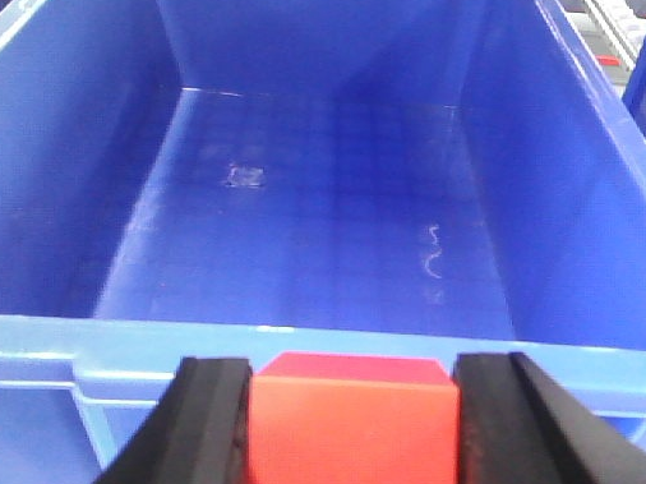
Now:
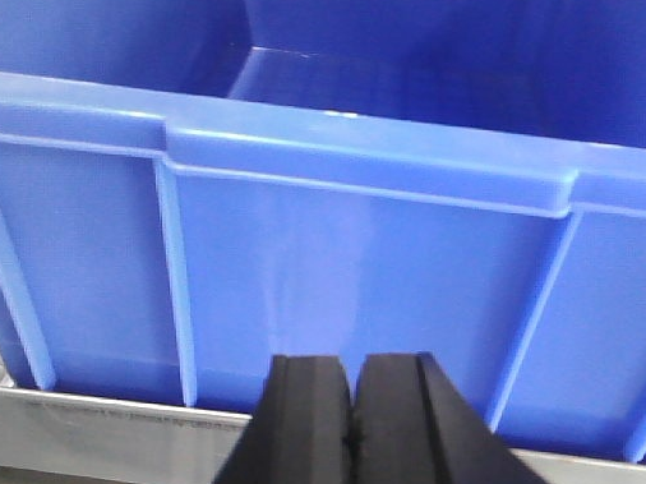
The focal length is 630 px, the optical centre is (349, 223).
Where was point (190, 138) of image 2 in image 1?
[99, 380]
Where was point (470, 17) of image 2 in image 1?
[399, 53]
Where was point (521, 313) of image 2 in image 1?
hidden
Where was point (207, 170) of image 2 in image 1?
[117, 401]
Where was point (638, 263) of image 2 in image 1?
hidden
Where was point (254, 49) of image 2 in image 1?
[185, 90]
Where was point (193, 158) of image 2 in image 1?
[103, 393]
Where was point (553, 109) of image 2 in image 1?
[480, 152]
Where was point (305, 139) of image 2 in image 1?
hidden
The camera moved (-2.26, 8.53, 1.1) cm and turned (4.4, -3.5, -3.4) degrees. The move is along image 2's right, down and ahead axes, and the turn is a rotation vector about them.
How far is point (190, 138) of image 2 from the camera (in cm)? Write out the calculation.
In image 1: (99, 380)
Lens distortion: small
Corrected for the turn = (99, 380) rotated by (-4.4, 3.5, 3.4) degrees = (128, 414)
Disparity in y = 414 - 138 = 276 px
Pixels from centre = 414 - 223 = 191 px
Depth = (focal length * move down - pixels from centre * move ahead) / disparity = (630 * 8.53 - 191 * 1.1) / 276 = (5373.9 - 210.1) / 276 = 5163.8 / 276 = 18.7 cm
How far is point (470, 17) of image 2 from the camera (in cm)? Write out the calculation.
In image 1: (399, 53)
Lens distortion: small
Corrected for the turn = (399, 53) rotated by (-4.4, 3.5, 3.4) degrees = (445, 107)
Disparity in y = 107 - 17 = 90 px
Pixels from centre = 107 - 223 = -116 px
Depth = (focal length * move down - pixels from centre * move ahead) / disparity = (630 * 8.53 - (-116) * 1.1) / 90 = (5373.9 - (-127.6)) / 90 = 5501.5 / 90 = 61.1 cm
